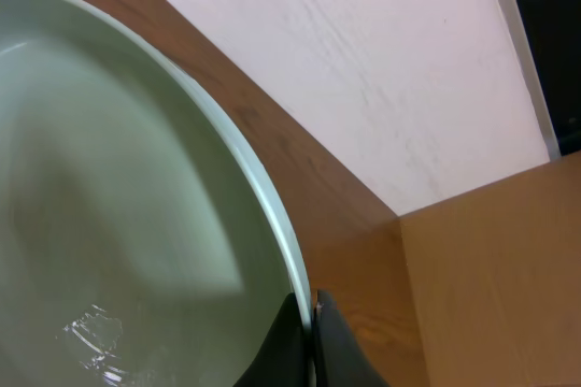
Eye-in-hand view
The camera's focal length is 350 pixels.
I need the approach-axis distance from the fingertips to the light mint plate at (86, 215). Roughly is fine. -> 4 cm
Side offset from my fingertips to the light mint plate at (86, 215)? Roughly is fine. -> 8 cm left
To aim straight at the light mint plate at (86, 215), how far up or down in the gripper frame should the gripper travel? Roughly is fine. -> 1 cm up
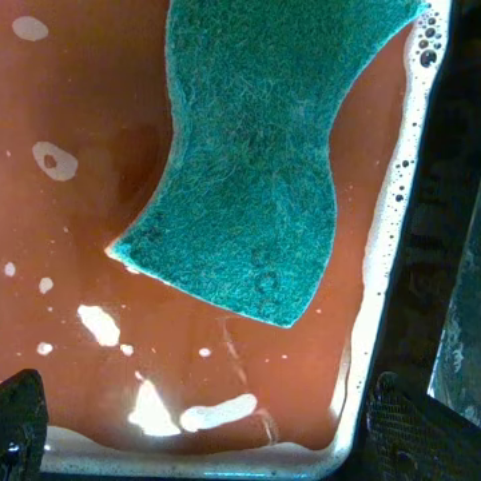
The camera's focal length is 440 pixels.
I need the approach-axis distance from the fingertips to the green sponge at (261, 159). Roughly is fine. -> 6 cm
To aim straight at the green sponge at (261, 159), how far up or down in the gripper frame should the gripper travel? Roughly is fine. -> 4 cm up
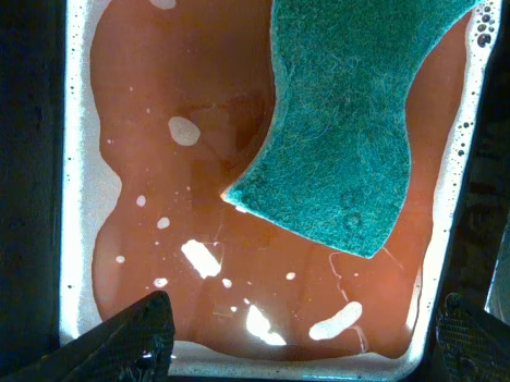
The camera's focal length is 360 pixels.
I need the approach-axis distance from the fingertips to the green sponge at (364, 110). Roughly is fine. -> 6 cm
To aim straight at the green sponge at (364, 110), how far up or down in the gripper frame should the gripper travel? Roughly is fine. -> 4 cm up
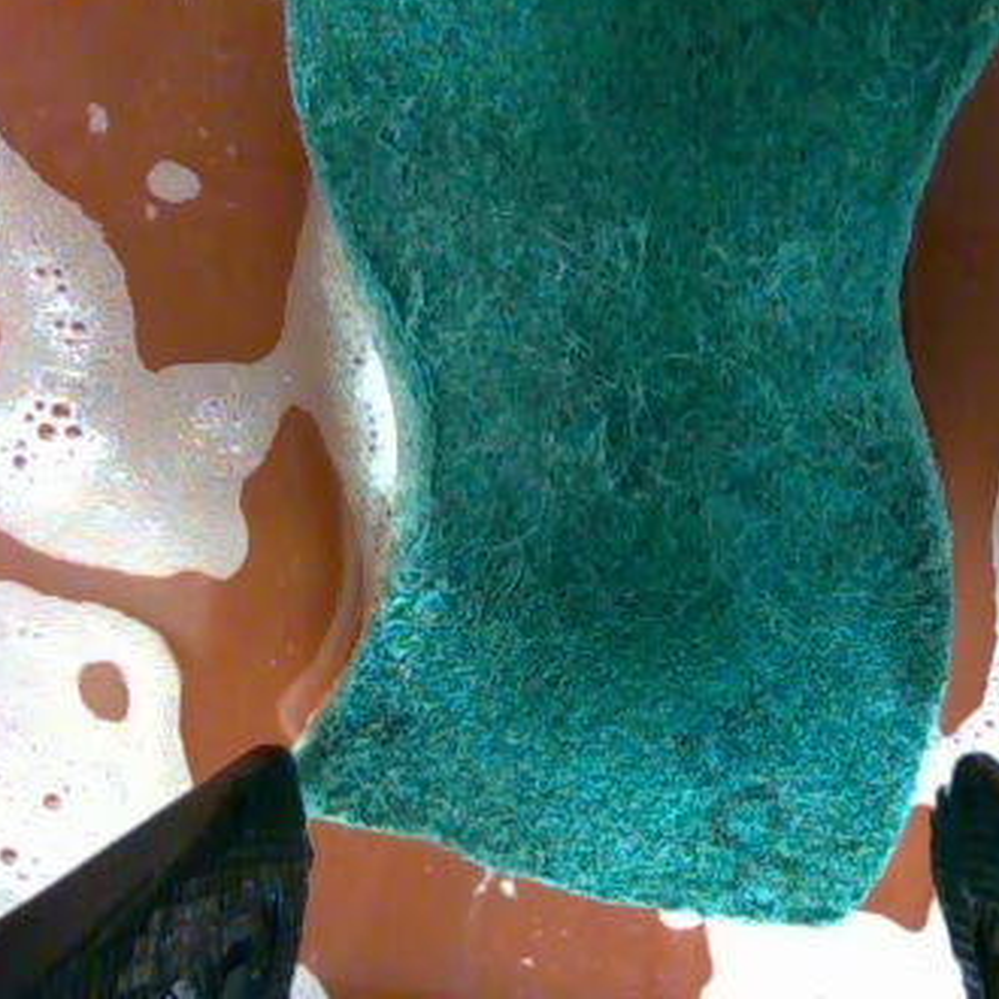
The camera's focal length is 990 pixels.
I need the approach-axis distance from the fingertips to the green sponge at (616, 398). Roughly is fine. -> 2 cm
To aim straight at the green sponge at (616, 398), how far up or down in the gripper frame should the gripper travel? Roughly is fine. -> 3 cm up
